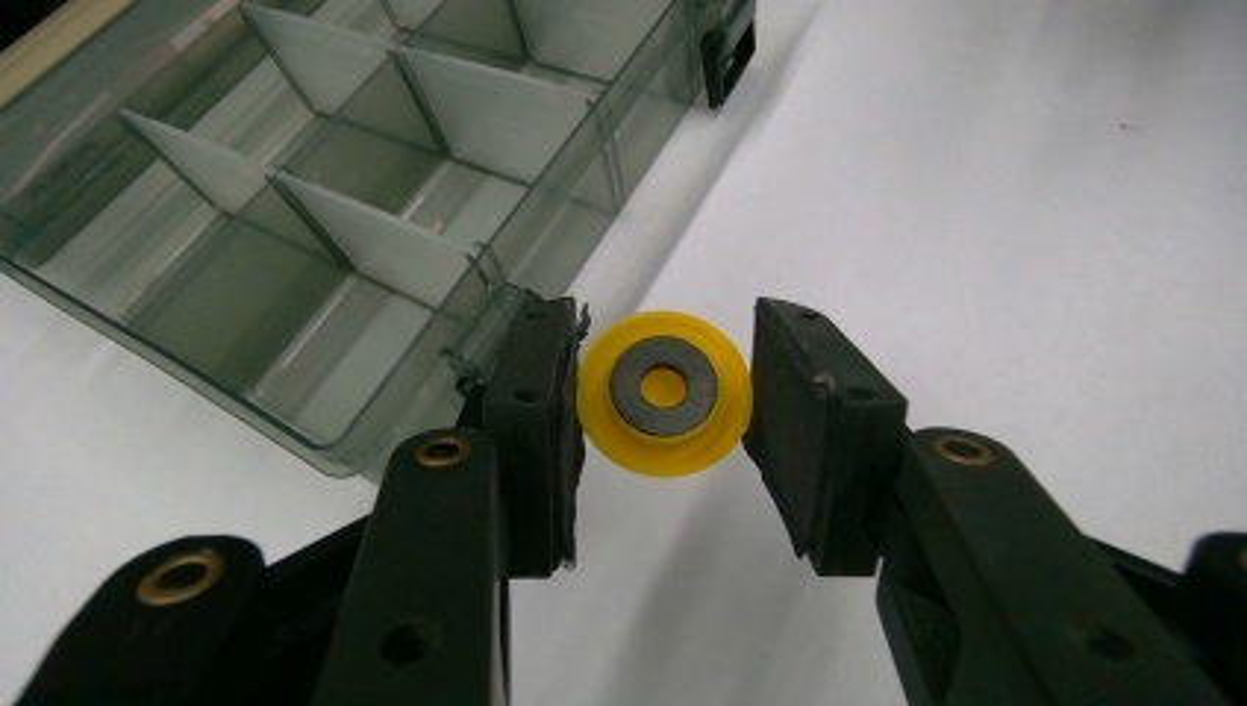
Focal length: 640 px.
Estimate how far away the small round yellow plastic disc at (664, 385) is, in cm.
9.5
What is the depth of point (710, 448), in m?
0.09
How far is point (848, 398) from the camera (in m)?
0.07
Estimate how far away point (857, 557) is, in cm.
8.0
